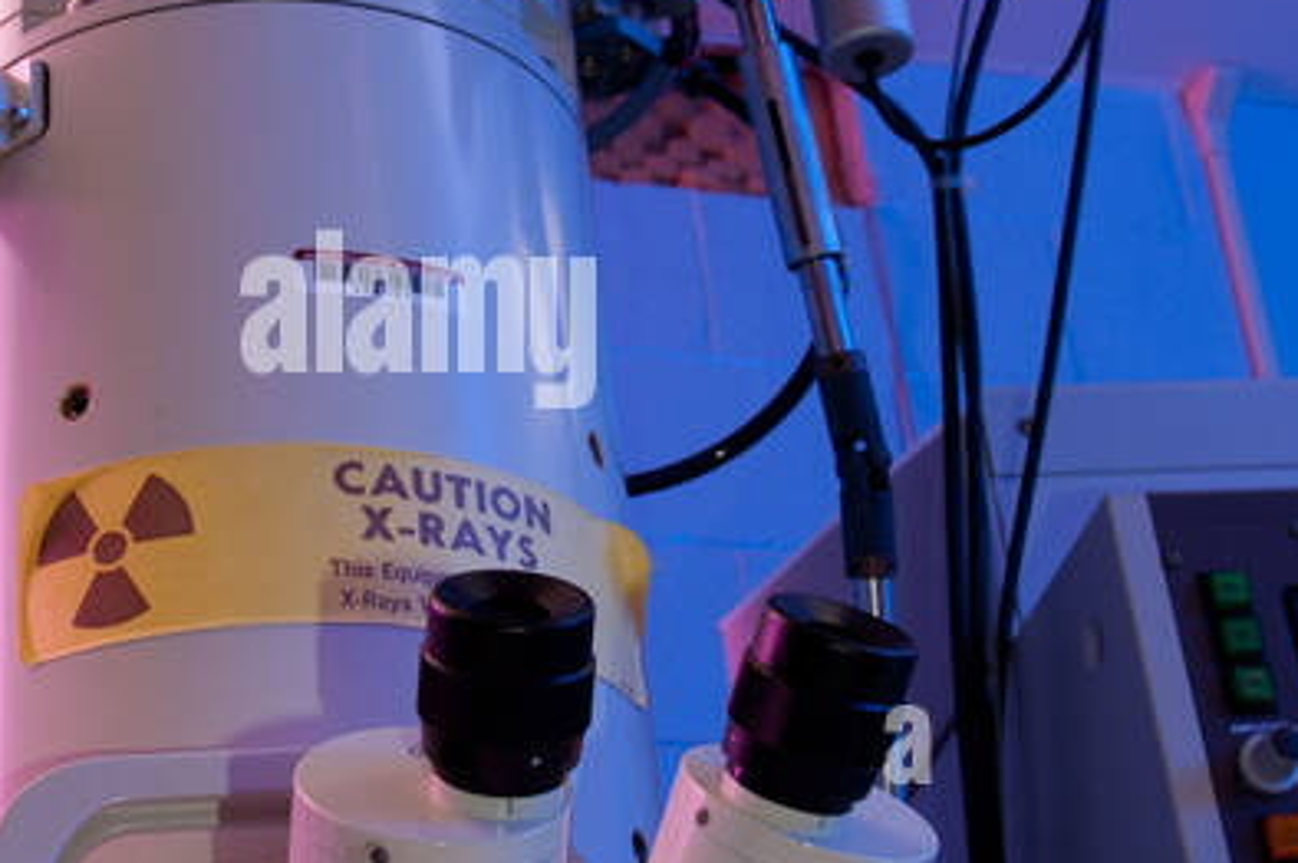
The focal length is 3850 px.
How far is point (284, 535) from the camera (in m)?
1.28
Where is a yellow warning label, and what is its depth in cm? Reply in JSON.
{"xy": [304, 545], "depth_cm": 127.7}
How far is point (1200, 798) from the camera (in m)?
1.67
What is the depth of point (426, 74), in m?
1.39
